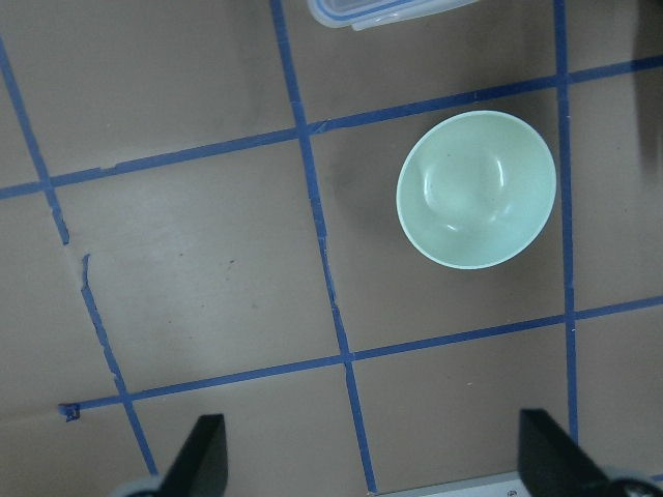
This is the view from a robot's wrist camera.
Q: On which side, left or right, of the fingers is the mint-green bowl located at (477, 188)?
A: right
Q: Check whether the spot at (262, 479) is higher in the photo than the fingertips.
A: no
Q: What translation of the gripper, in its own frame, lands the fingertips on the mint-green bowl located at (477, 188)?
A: right by 12.2 cm / up by 8.1 cm / forward by 30.6 cm
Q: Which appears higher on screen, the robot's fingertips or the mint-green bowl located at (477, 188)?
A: the mint-green bowl located at (477, 188)
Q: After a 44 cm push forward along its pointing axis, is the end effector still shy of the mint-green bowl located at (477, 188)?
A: no
